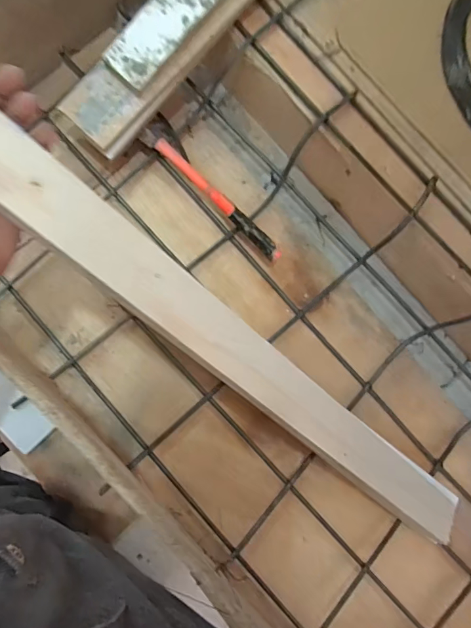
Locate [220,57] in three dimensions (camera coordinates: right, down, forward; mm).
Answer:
(-26, -362, 609)

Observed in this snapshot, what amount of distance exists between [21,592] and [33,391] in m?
0.159

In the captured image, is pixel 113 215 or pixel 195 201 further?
pixel 195 201

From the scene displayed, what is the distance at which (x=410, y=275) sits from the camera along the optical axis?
665 mm

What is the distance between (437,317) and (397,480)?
248mm

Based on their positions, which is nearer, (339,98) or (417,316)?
(339,98)

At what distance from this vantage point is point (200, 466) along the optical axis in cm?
58.7

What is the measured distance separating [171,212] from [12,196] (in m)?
0.355

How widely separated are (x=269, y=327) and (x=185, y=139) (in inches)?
11.81

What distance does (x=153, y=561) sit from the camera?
53.4cm

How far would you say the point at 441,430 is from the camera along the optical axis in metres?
0.691

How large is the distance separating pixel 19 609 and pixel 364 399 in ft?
1.733

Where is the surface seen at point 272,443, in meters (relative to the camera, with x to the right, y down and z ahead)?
(0.046, 0.181, 0.619)

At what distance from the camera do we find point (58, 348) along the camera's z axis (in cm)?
55.0

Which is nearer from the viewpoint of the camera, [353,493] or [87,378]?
[87,378]

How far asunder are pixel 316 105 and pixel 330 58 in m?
0.075

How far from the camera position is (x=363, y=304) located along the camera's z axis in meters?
0.678

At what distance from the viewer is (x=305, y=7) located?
1.941ft

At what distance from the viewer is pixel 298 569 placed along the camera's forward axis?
60.3cm

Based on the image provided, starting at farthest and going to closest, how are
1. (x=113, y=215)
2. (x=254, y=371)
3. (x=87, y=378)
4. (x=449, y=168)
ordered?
1. (x=449, y=168)
2. (x=87, y=378)
3. (x=254, y=371)
4. (x=113, y=215)

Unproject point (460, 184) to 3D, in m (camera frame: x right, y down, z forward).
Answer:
(0.284, -0.170, 0.611)

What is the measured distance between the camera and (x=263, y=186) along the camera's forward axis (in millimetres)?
663

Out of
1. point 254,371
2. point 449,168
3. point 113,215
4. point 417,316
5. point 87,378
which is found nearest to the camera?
point 113,215
